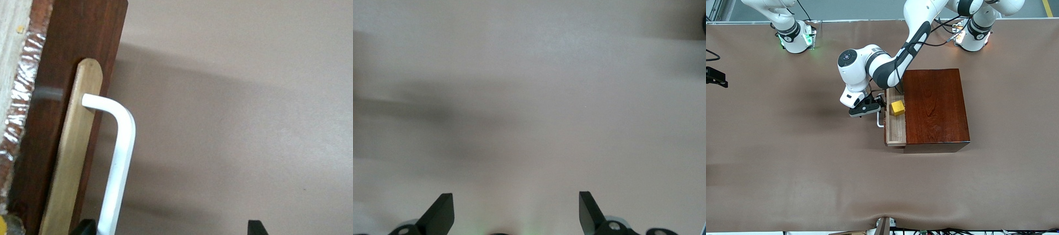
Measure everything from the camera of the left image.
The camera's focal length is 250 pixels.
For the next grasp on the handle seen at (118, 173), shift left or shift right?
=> Left.
